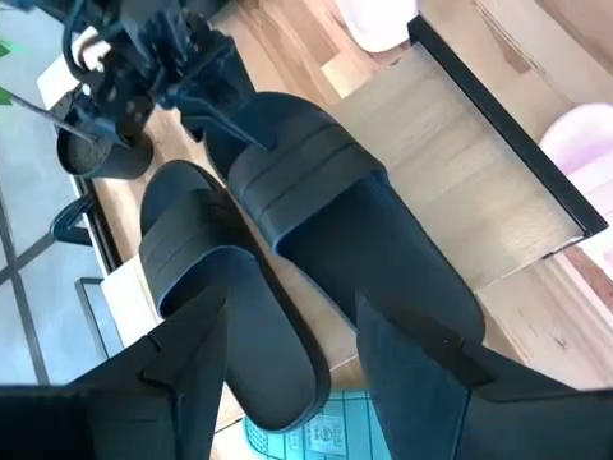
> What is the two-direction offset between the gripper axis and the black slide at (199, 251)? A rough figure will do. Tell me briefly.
Move 6 cm to the left and 7 cm down.
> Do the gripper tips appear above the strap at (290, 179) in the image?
No.
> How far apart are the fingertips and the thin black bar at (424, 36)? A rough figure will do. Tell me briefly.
approx 32 cm
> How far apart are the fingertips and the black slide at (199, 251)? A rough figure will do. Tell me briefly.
approx 23 cm
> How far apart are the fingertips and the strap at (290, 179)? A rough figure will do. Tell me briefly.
approx 19 cm
